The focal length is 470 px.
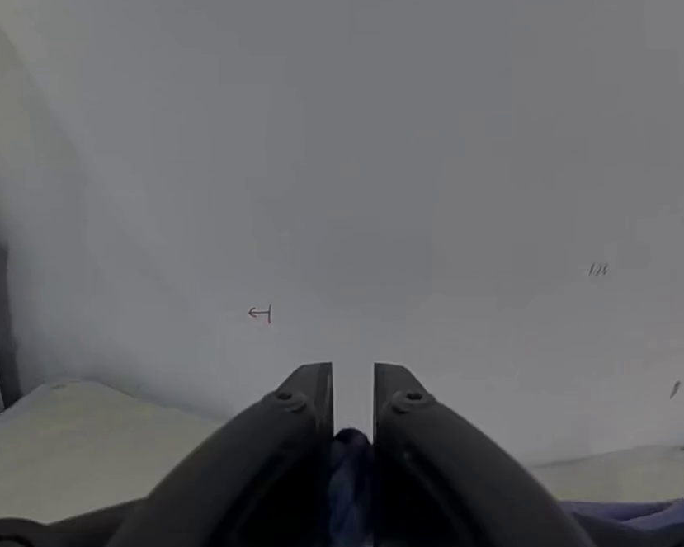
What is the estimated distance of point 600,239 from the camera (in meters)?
0.836

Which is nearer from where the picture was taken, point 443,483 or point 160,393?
point 443,483

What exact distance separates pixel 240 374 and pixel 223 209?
0.355m

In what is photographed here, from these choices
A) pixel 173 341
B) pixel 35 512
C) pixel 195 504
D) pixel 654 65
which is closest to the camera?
pixel 195 504

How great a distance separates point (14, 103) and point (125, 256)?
424 mm

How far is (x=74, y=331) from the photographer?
38.61 inches

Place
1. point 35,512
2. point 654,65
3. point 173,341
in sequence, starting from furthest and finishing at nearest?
point 173,341 > point 654,65 > point 35,512

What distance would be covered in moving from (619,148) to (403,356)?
1.922 feet

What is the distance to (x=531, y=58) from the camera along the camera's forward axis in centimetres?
72.3

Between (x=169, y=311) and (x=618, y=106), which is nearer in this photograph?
(x=618, y=106)

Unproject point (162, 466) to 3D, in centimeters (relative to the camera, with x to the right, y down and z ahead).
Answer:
(-32.5, 37.1, 80.1)

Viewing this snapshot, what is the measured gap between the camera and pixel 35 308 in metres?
0.975

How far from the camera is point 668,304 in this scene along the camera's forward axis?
0.882 meters

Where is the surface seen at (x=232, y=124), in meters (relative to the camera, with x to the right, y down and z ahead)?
(-0.200, -0.263, 0.796)

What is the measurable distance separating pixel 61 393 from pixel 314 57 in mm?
866

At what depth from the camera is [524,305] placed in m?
0.889

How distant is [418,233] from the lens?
84.8 cm

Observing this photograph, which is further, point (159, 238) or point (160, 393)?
point (160, 393)

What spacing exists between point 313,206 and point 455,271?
0.290 metres

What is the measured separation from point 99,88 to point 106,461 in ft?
2.321

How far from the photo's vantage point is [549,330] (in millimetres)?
907

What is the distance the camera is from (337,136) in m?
0.793

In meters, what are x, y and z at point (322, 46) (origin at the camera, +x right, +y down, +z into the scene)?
(-0.036, -0.387, 0.737)
